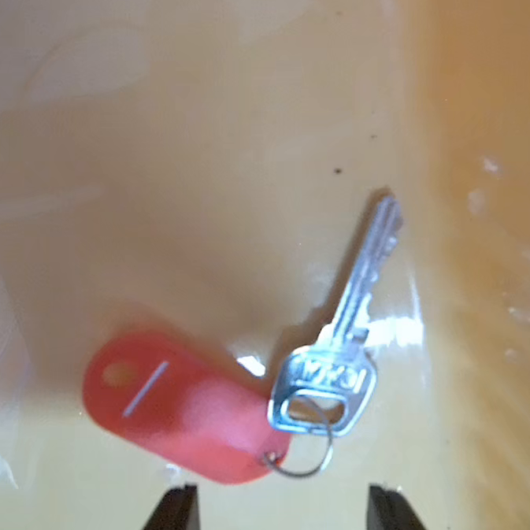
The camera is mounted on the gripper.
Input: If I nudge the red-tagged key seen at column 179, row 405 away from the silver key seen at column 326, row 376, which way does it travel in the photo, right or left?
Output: Left
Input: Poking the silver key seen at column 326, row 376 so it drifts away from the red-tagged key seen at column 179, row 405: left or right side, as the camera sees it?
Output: Left
